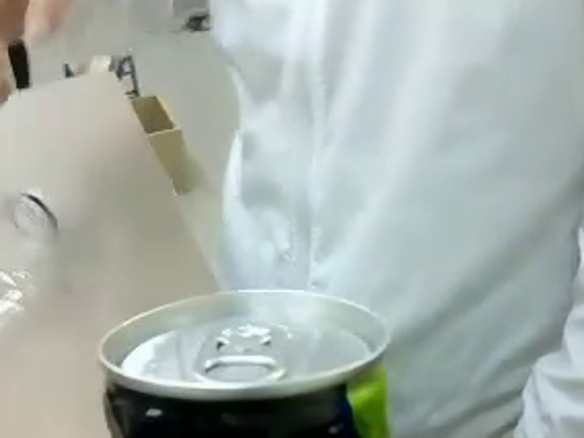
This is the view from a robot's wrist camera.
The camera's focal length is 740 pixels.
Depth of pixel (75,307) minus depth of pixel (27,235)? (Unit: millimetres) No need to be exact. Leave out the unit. -89
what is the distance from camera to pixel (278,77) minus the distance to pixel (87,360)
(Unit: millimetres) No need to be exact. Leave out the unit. 69
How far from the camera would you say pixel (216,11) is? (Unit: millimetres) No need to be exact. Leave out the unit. 534
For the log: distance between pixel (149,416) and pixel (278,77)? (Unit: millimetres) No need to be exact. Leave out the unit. 405
